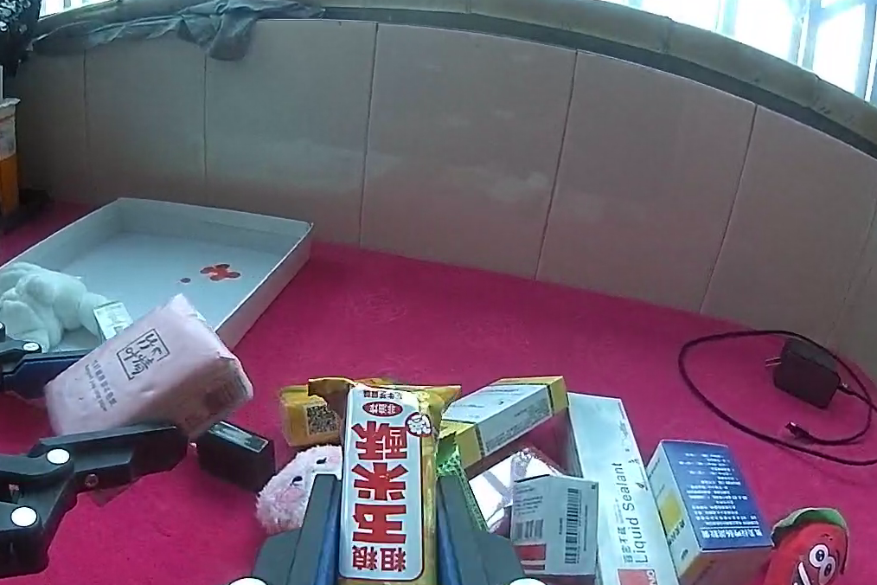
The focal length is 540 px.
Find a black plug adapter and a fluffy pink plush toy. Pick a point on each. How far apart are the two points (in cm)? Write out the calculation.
Black plug adapter: pixel (808, 372), depth ~ 39.1 cm
Fluffy pink plush toy: pixel (284, 493), depth ~ 24.8 cm
Offset in the image plane ~ 45.5 cm
Depth offset = 39.1 - 24.8 = 14.3 cm
Straight-line distance = sqrt(offset in the image plane**2 + depth offset**2) = sqrt(45.5**2 + 14.3**2) = 47.7 cm
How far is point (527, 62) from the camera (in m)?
0.450
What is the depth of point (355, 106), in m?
0.513
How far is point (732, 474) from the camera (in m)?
0.249
